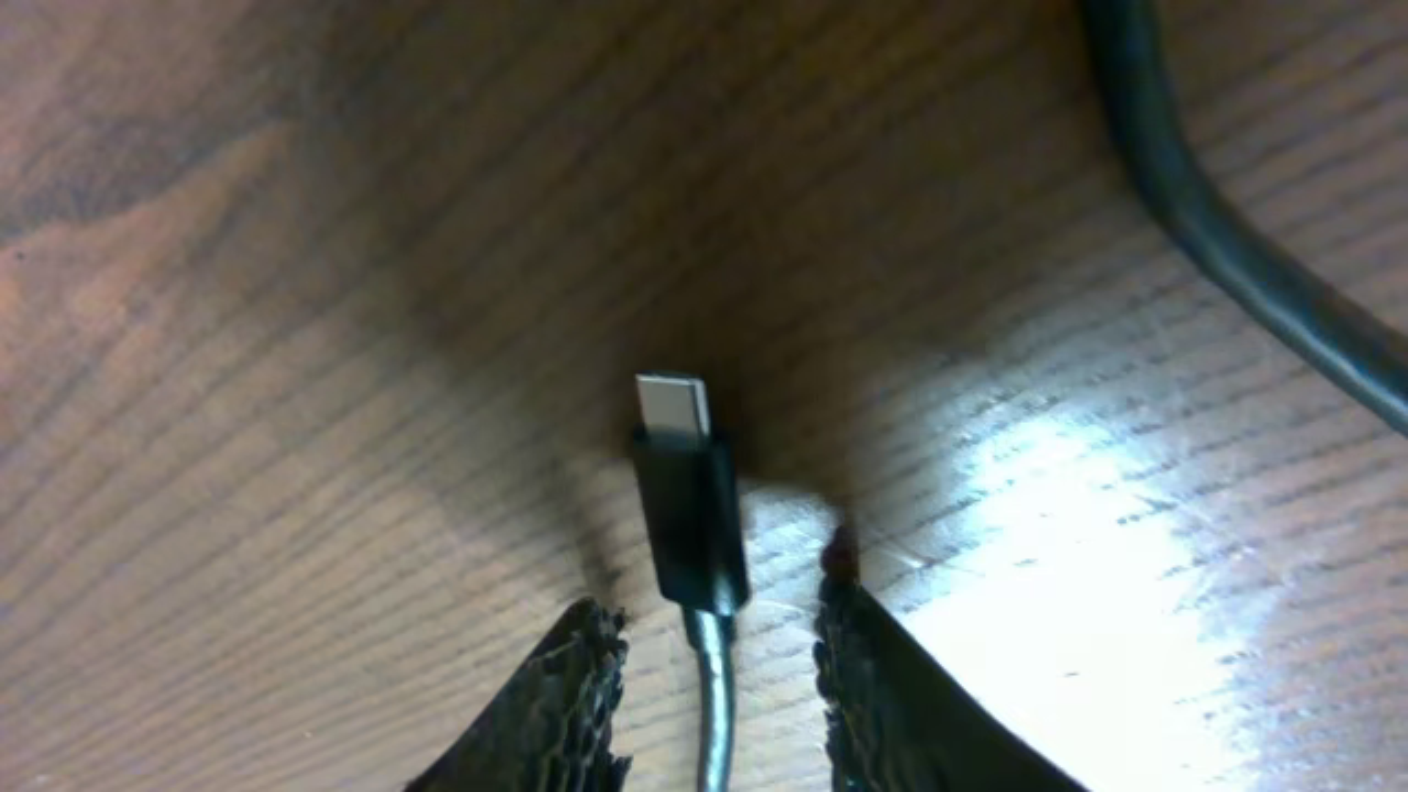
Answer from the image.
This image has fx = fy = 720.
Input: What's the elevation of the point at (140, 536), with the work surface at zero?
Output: 0.000 metres
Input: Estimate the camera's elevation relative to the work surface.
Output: 0.071 metres
